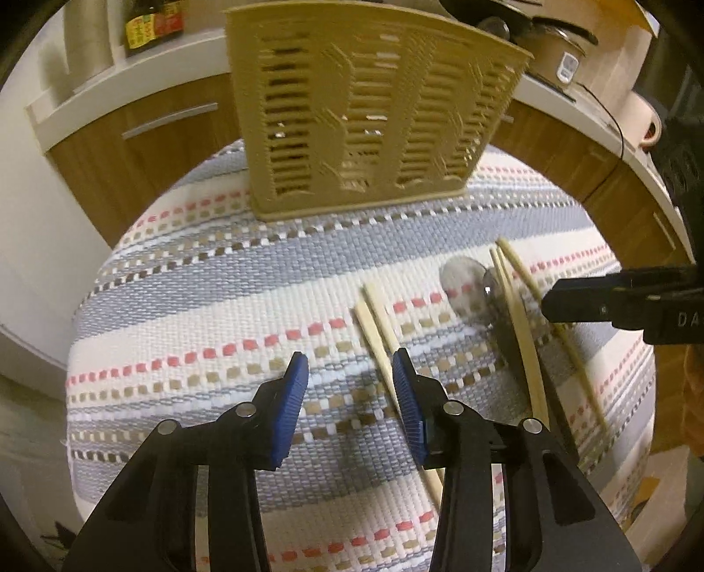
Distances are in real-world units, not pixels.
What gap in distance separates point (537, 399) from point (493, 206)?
6.73 inches

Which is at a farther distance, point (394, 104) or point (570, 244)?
point (570, 244)

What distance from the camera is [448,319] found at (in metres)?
0.162

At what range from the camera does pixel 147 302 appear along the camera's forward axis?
14.4 centimetres

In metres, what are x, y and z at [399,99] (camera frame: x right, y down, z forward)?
(0.026, -0.105, 0.119)

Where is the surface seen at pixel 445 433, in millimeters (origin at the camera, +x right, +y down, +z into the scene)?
(28, 43, 71)

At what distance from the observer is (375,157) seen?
156 millimetres

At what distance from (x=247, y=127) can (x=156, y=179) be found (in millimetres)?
308

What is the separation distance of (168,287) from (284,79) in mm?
144

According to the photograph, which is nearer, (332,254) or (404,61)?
(404,61)

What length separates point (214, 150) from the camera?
0.300 meters

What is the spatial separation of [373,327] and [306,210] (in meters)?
0.094

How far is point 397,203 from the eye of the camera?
0.199 metres

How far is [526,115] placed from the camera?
0.341 m

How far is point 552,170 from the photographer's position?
498 mm

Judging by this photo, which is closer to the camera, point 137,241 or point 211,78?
point 137,241

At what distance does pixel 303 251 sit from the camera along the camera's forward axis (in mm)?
173

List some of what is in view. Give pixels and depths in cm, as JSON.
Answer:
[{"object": "caddy", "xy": [369, 109], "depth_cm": 12.2}, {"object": "striped mat", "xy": [199, 308], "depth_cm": 14.8}]
